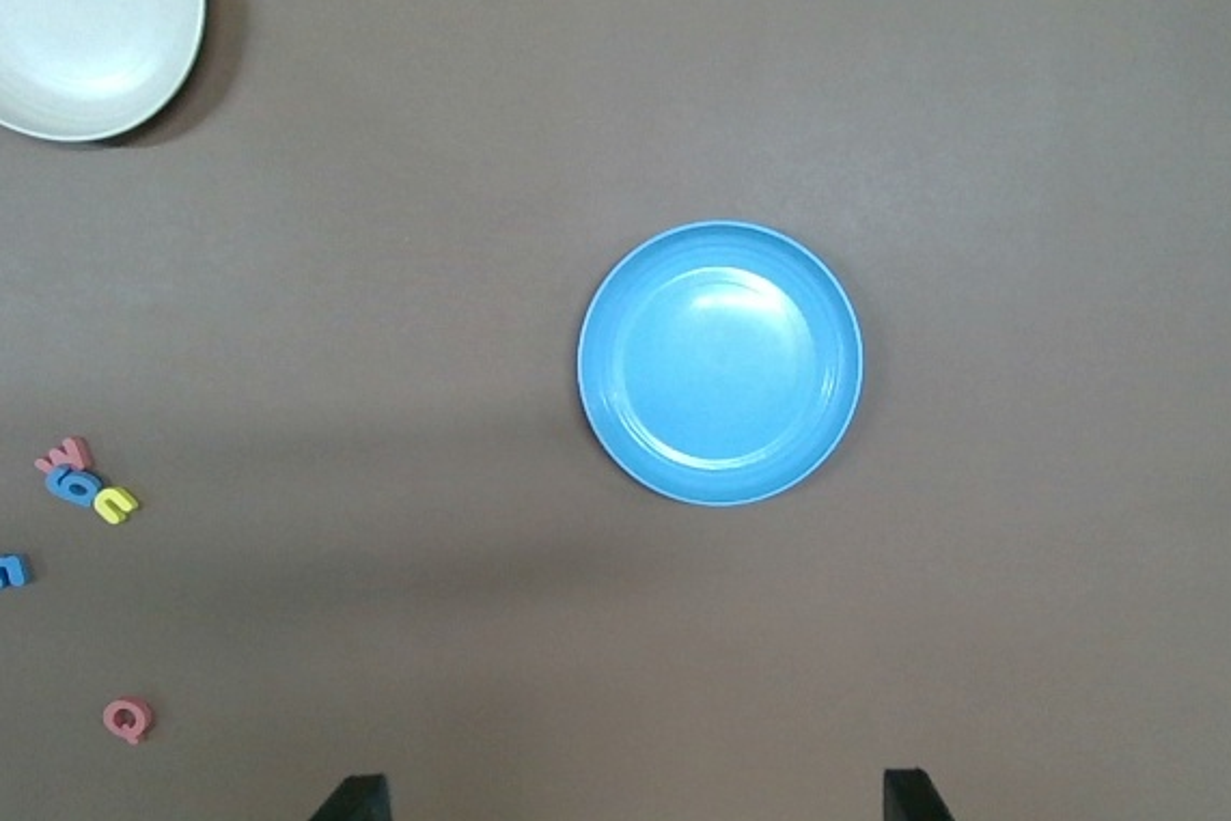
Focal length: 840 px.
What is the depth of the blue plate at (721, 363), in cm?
58.2
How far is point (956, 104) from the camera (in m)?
0.563
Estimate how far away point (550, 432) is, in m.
0.611
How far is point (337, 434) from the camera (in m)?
0.612
